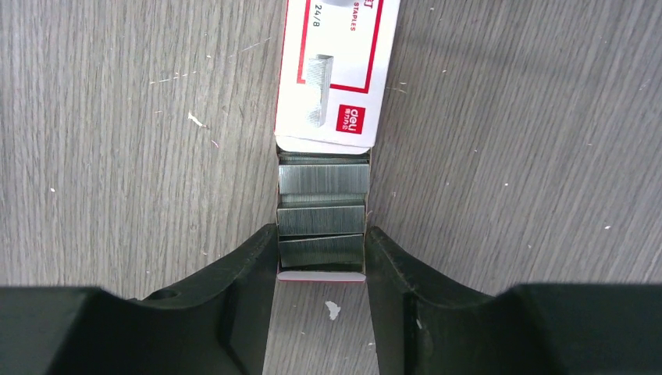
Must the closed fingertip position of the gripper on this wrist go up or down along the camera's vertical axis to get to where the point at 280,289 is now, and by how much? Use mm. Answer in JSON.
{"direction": "down", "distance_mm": 28}

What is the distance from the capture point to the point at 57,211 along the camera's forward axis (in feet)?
0.488

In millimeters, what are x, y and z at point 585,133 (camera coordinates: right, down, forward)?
(109, -24, 141)

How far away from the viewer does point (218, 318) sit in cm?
6.5

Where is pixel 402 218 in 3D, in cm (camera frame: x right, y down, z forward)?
(3.4, 1.2, 15.0)

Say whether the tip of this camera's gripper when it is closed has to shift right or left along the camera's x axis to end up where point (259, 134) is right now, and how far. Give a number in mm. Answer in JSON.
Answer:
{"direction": "left", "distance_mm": 25}

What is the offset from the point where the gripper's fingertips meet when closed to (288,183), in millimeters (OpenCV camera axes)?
(-13, -21, -13)

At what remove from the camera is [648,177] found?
146 mm

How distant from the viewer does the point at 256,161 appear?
14.3 cm

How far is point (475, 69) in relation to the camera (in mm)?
134

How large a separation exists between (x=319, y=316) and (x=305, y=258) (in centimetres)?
4.1

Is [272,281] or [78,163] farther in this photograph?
[78,163]

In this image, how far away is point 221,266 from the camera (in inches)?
3.75

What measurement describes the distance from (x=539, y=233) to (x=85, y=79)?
0.205 metres

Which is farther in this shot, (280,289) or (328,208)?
(280,289)

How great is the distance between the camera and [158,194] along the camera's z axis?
0.147 m

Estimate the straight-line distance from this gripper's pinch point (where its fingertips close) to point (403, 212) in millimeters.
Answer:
38

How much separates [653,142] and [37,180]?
265 millimetres

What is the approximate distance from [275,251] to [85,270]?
0.322ft

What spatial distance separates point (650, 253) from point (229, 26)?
0.211 meters

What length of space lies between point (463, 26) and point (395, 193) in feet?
0.233

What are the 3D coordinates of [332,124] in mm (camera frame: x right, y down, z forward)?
(2, -25, 126)

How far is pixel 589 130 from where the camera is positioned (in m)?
0.141

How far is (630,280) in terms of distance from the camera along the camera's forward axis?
6.25 inches

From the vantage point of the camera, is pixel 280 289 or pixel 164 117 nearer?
pixel 164 117
